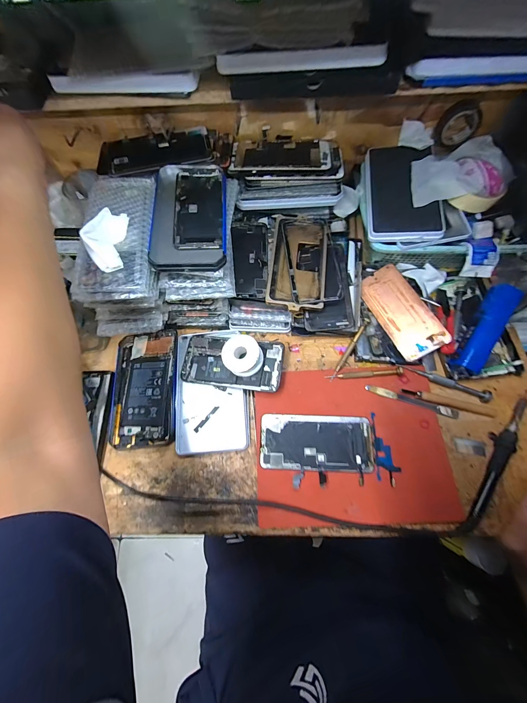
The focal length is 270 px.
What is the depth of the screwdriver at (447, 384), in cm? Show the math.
Edge pixels: (411, 371), (492, 399)
Actual span across the view ≈ 12.4 cm
Apparent span = √((492 - 411)² + (399 - 371)²) = 86 px
Depth = focal length × actual span / apparent span = 270 × 12.4 / 86 = 38.9 cm
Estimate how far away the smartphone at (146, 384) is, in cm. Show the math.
Edge pixels: (130, 337), (127, 449)
Actual span across the view ≈ 16.8 cm
Apparent span = √((130 - 127)² + (449 - 337)²) = 112 px
Depth = focal length × actual span / apparent span = 270 × 16.8 / 112 = 40.5 cm
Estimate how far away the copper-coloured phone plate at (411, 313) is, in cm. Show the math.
Edge pixels: (372, 274), (431, 353)
Actual span across the view ≈ 15.4 cm
Apparent span = √((431 - 372)² + (353 - 274)²) = 99 px
Depth = focal length × actual span / apparent span = 270 × 15.4 / 99 = 42.0 cm
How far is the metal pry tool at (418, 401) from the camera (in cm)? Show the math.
Edge pixels: (365, 387), (458, 415)
Actual span across the view ≈ 14.0 cm
Apparent span = √((458 - 365)² + (415 - 387)²) = 97 px
Depth = focal length × actual span / apparent span = 270 × 14.0 / 97 = 39.0 cm
